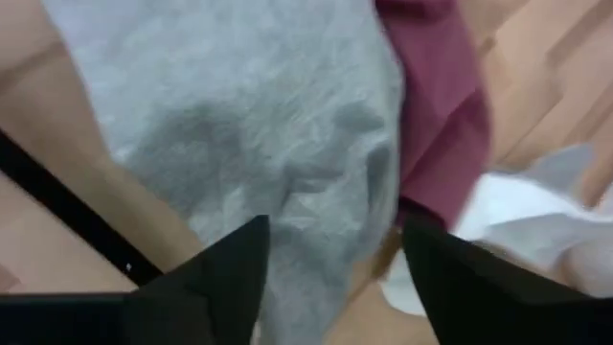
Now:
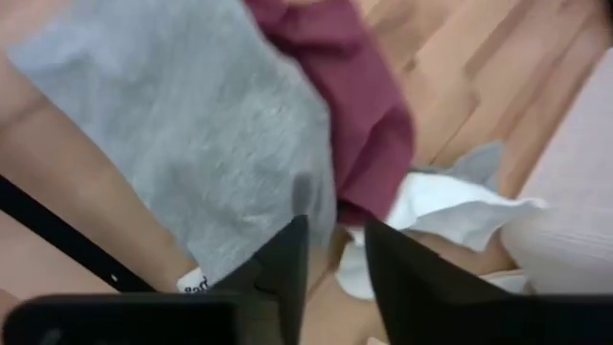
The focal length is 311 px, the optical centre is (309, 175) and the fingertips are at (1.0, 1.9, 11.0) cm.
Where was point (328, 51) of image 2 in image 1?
[410, 12]
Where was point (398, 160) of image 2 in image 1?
[473, 157]
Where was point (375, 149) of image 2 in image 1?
[449, 139]
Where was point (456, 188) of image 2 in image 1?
[534, 195]
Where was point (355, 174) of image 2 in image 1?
[421, 168]
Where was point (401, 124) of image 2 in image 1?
[477, 111]
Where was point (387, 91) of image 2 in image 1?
[470, 70]
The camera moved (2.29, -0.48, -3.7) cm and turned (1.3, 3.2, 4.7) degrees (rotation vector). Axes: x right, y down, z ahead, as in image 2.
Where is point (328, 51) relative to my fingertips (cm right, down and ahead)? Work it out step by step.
Same point in image 1: (410, 12)
Lens distortion: small
Without the rotation = (410, 12) rotated by (-1.3, -3.2, -4.7) degrees = (377, 16)
Shift in x = 377 - 328 = 49 px
Pixels from centre = 377 - 309 = 68 px
Depth = (focal length * move right - pixels from centre * move ahead) / shift = (311 * 2.29 - 68 * (-3.7)) / 49 = (712.19 - (-251.6)) / 49 = 963.79 / 49 = 19.7 cm
Right of the camera = (x - centre x) * depth / focal length = (328 - 309) * 19.7 / 311 = 1.2 cm
Down from the camera = (y - centre y) * depth / focal length = (51 - 175) * 19.7 / 311 = -7.9 cm
From the fingertips = (right, down, depth) - fingertips = (1.2, -7.9, 19.7) - (1.0, 1.9, 11.0) = (0.2, -9.8, 8.7) cm
Would closing now pinch that exact spot? no
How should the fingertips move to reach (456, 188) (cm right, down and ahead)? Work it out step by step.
Same point in image 1: (534, 195)
Lens distortion: small
Without the rotation = (534, 195) rotated by (-1.3, -3.2, -4.7) degrees = (510, 184)
Shift in x = 510 - 456 = 54 px
Pixels from centre = 510 - 309 = 201 px
Depth = (focal length * move right - pixels from centre * move ahead) / shift = (311 * 2.29 - 201 * (-3.7)) / 54 = (712.19 - (-743.7)) / 54 = 1455.89 / 54 = 27.0 cm
Right of the camera = (x - centre x) * depth / focal length = (456 - 309) * 27.0 / 311 = 12.8 cm
Down from the camera = (y - centre y) * depth / focal length = (188 - 175) * 27.0 / 311 = 1.1 cm
From the fingertips = (right, down, depth) - fingertips = (12.8, 1.1, 27.0) - (1.0, 1.9, 11.0) = (11.8, -0.8, 16.0) cm
Would closing now pinch that exact spot? no
